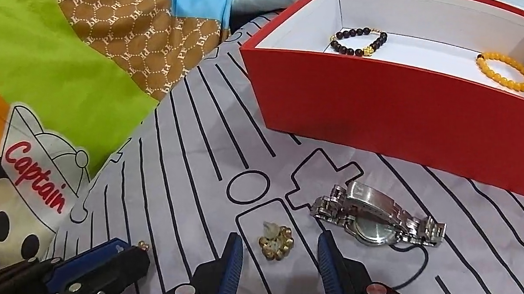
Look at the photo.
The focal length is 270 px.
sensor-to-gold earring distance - 0.134 metres.
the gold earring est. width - 0.019 metres.
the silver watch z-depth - 0.130 metres.
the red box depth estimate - 0.120 metres.
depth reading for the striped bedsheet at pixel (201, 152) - 0.189 metres.
